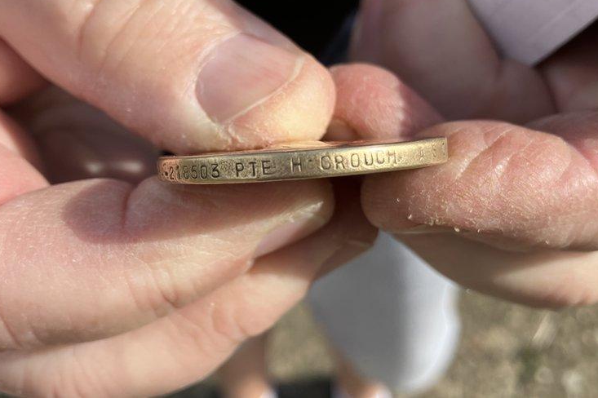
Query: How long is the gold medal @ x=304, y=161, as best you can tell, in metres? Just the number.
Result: 0.035
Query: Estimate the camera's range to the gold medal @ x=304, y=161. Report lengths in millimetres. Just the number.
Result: 122
